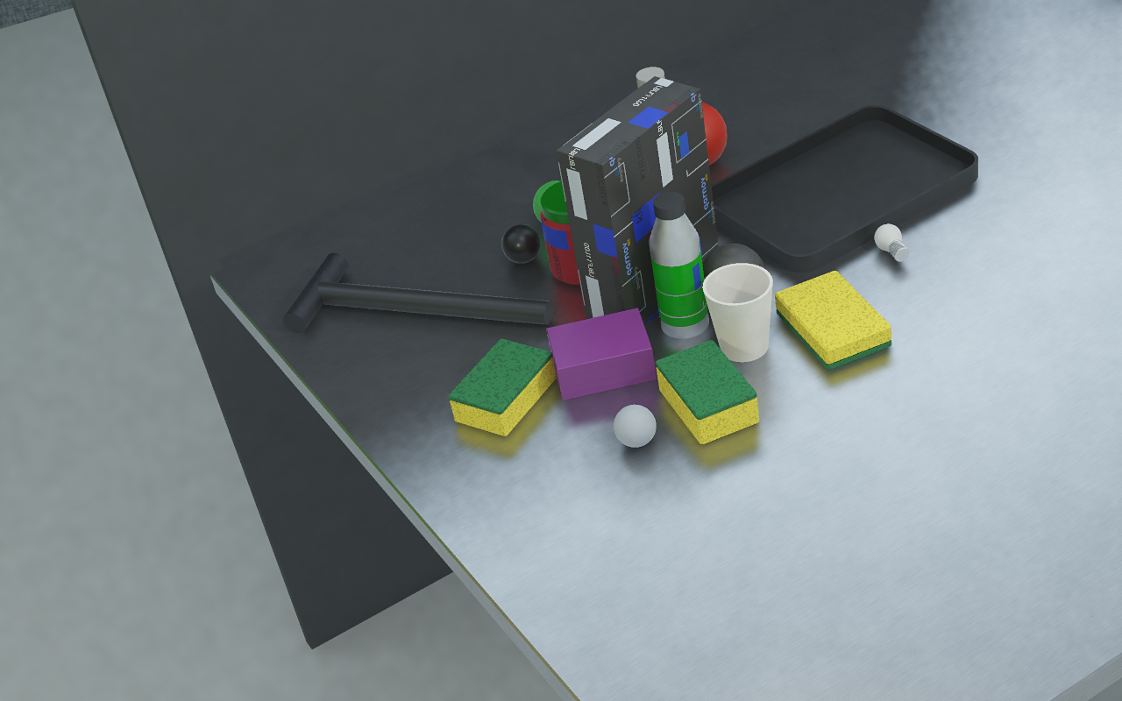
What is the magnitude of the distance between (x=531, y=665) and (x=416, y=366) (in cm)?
81.5

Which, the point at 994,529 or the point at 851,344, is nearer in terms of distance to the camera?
the point at 994,529

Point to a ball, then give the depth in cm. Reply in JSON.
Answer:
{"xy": [635, 426], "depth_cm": 154.2}

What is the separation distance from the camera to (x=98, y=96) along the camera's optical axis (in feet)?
13.08

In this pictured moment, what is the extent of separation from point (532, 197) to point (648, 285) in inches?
11.45

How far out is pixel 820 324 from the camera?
5.339 feet

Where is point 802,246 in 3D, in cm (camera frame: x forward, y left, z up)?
(177.0, -25.5, 11.0)

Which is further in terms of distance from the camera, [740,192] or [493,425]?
[740,192]

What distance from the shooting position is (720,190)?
6.112 feet

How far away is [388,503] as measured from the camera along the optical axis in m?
2.43

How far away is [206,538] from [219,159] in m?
0.89

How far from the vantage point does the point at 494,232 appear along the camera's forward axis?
74.23 inches

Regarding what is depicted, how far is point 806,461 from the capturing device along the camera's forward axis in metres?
1.52

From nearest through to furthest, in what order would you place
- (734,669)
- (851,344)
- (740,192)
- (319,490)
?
(734,669) < (851,344) < (740,192) < (319,490)

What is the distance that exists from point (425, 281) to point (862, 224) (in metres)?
0.47

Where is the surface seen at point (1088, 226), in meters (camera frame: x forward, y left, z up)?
(1.727, -0.544, 0.128)

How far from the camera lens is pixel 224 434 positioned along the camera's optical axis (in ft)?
9.56

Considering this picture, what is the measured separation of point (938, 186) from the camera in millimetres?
1788
